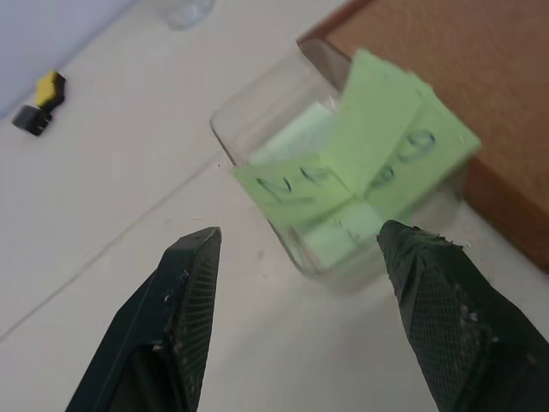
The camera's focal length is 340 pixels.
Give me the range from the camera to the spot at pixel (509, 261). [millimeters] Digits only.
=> 190
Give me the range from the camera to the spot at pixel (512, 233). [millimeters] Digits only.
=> 190
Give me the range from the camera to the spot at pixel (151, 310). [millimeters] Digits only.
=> 63
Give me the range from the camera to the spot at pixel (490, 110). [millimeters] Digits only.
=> 215
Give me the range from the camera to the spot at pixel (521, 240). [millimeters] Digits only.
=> 185
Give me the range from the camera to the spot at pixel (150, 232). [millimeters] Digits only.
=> 323
